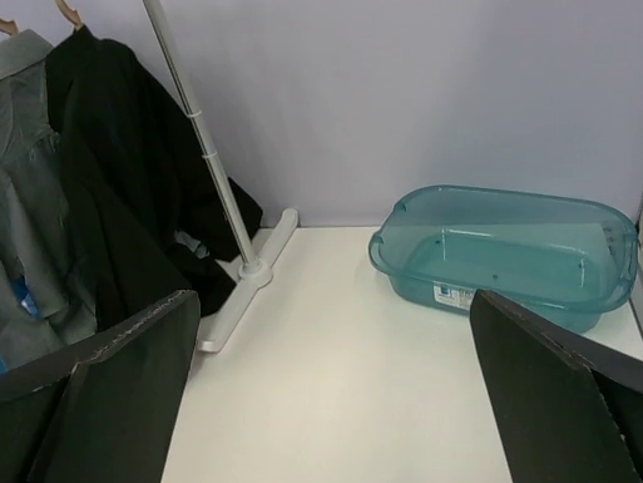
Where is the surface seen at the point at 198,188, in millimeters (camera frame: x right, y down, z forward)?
(-232, -100, 934)

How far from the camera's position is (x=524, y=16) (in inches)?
27.19

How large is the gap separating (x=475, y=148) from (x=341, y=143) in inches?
9.29

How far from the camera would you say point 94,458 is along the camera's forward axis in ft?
0.291

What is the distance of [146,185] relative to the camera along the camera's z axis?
0.708 metres

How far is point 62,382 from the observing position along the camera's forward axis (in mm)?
81

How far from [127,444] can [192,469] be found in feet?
1.886

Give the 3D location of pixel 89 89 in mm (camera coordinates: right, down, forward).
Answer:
(-304, -199, 645)

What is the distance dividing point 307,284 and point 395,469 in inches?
14.29

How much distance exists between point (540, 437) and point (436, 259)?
0.765 meters

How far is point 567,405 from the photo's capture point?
0.282 ft

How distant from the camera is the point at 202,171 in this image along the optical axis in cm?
91.6

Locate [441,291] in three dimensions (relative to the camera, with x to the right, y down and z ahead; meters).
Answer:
(0.173, 0.072, 0.700)

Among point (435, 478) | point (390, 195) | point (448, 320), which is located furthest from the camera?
point (390, 195)

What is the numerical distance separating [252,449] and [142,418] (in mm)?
556

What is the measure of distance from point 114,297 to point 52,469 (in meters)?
0.589

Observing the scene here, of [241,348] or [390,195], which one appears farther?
[390,195]

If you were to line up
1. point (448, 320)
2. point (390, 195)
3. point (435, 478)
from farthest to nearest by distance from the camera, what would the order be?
point (390, 195)
point (448, 320)
point (435, 478)

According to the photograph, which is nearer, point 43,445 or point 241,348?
point 43,445

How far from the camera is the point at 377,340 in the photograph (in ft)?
2.365

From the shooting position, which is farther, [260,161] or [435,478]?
[260,161]

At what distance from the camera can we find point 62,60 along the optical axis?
66.4 centimetres

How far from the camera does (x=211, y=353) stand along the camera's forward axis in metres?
0.763
